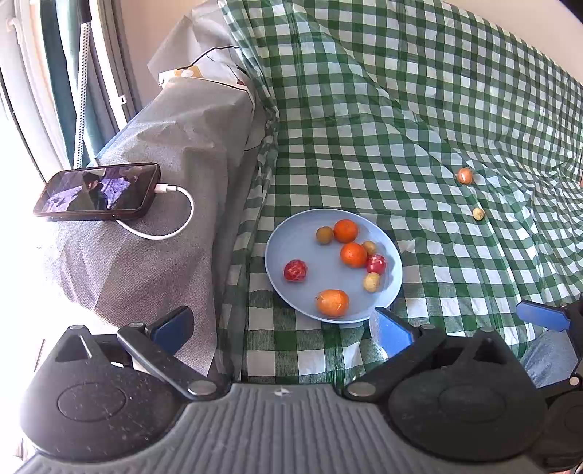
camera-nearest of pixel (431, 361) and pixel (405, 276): Pixel (431, 361).
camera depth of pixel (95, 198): 22.8 cm.
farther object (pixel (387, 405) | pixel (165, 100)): Pixel (165, 100).
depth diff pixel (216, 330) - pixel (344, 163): -26.0 cm.
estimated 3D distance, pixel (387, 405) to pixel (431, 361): 3.3 cm.
